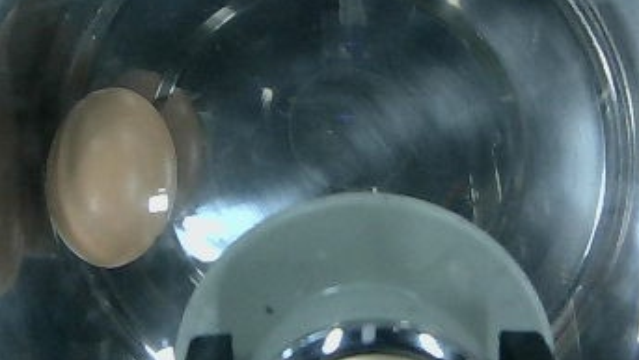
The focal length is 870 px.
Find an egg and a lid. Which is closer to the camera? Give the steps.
Egg: pixel (112, 161), depth ≈ 27.4 cm
Lid: pixel (353, 30), depth ≈ 30.6 cm
Compare the depths: 27.4 < 30.6
Answer: egg
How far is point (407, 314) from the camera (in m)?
0.142
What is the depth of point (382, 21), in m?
0.305
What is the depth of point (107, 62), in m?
0.288
